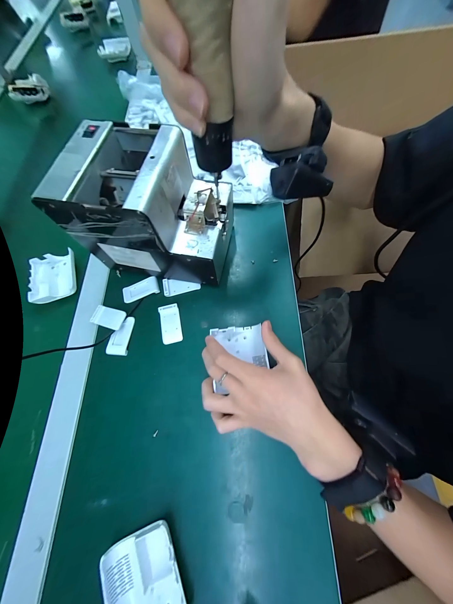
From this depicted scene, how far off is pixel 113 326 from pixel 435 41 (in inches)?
38.58

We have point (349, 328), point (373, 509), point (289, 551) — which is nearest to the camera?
point (373, 509)

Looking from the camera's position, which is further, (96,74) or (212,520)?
(96,74)

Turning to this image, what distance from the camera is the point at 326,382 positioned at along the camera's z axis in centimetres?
36.8

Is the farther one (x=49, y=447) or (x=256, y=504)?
(x=49, y=447)

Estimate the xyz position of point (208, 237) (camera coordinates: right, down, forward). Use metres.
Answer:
(-0.023, -0.080, 0.254)

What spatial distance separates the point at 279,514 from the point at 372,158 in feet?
1.407

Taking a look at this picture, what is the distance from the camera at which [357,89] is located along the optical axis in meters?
0.591

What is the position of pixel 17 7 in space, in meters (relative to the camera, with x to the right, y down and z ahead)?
(-0.791, -1.116, 0.778)

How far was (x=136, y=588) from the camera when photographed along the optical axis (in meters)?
0.205

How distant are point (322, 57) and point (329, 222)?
1.522 feet

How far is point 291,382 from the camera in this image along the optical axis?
0.214m

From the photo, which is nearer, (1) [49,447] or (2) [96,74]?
(1) [49,447]

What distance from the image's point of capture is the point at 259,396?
0.211 metres

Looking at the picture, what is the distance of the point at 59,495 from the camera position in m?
0.233

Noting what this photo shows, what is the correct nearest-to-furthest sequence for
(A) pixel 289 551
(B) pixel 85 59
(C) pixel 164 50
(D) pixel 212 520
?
(C) pixel 164 50 < (A) pixel 289 551 < (D) pixel 212 520 < (B) pixel 85 59

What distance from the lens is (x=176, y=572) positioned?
0.642 feet

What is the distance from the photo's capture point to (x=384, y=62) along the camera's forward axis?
536mm

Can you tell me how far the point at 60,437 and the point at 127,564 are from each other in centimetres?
15.3

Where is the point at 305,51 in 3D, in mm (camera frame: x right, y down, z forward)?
(184, -583, 478)

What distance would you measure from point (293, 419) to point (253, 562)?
153 mm

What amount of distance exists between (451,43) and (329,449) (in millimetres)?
963

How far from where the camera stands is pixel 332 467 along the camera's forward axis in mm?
189
